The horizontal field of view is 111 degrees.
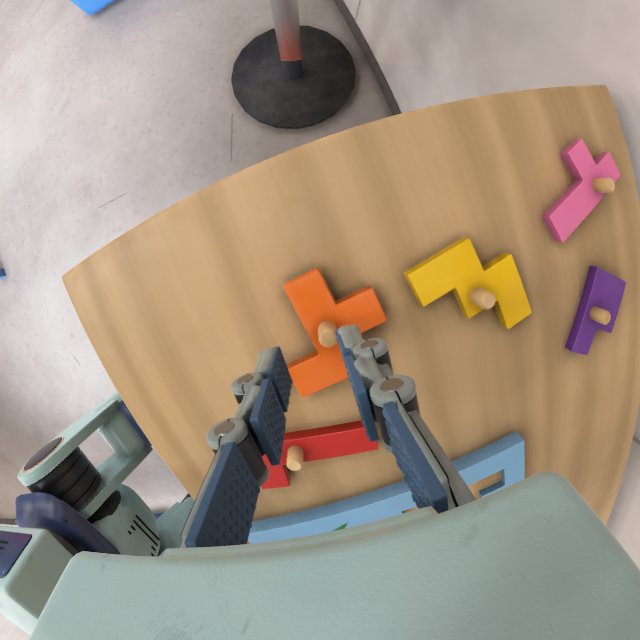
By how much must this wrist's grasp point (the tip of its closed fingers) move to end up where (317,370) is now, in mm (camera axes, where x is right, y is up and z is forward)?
(1, -10, 74)

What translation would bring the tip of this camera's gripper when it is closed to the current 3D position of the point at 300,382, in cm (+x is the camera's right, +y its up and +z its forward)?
(-1.1, -2.0, 7.7)

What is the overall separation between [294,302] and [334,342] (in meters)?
0.04

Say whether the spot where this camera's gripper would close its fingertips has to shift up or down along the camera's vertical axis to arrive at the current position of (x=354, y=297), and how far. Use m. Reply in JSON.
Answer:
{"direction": "up", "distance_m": 0.042}

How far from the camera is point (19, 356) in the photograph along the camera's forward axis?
1117 millimetres

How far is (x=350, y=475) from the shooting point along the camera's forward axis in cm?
28.9

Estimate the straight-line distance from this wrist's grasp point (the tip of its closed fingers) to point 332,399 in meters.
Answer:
0.10

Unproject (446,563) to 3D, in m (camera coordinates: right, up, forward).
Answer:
(0.016, -0.030, 0.031)

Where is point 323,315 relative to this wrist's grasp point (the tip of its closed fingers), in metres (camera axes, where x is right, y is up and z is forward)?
(0.006, 0.030, 0.062)

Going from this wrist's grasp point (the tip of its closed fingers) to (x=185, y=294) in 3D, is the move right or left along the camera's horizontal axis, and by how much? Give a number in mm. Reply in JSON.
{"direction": "left", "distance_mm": 98}

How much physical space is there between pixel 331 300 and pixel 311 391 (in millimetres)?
72

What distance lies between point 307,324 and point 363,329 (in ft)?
0.13

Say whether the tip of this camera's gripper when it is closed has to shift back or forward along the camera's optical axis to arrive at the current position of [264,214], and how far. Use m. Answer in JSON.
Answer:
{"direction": "forward", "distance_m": 0.053}

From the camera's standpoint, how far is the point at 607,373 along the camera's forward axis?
270 mm

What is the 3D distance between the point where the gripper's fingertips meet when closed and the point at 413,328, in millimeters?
111

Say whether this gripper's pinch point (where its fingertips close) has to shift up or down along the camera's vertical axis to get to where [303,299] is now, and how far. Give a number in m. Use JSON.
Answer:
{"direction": "up", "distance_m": 0.041}

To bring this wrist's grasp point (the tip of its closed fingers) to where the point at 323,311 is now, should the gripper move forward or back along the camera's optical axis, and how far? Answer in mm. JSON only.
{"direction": "forward", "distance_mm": 62}

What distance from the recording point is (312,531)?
288 mm

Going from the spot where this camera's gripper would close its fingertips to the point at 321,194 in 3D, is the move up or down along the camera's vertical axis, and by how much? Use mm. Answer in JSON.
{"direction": "up", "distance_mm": 114}

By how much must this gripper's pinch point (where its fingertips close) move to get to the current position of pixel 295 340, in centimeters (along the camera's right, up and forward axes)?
(-1.5, 1.1, 8.0)
